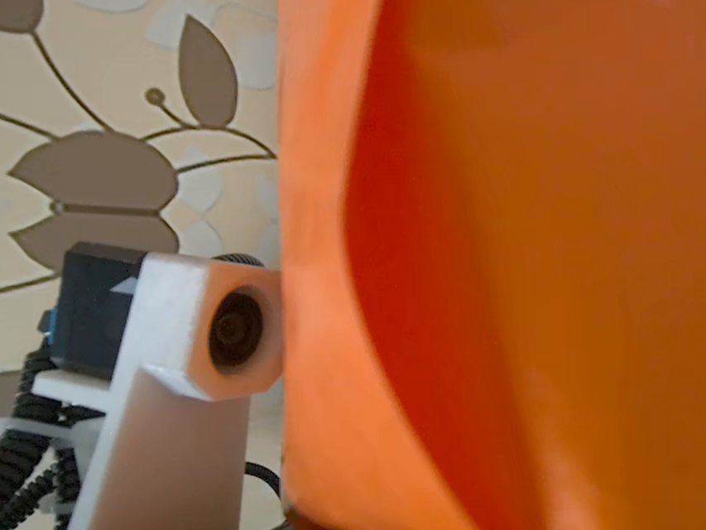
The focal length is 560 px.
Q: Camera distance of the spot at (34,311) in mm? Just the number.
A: 688
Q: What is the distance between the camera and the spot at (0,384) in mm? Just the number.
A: 681
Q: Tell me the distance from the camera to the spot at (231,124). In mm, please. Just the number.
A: 729
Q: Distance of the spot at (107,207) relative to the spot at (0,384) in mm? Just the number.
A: 192
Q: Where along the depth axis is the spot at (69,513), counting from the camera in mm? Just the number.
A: 159
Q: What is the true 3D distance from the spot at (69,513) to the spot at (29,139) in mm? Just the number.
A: 602
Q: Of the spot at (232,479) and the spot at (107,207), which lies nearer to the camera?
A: spot at (232,479)
